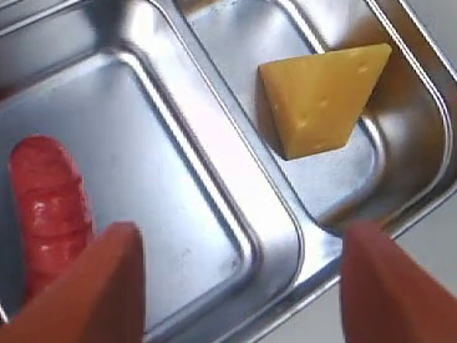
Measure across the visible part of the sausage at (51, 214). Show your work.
Actual size ≈ 2.6 cm
Endpoints: (20, 219), (89, 210)
Size in the image = √((89 − 20)² + (219 − 210)²) = 70 px
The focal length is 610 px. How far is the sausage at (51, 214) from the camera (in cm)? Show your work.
Distance = focal length × actual size ÷ size in the image = 610 × 2.6 ÷ 70 = 22.7 cm
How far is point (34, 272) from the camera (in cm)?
23.7
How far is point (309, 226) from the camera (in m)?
0.240
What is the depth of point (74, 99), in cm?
28.1
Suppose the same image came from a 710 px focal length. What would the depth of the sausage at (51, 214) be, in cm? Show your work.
Distance = focal length × actual size ÷ size in the image = 710 × 2.6 ÷ 70 = 26.4 cm
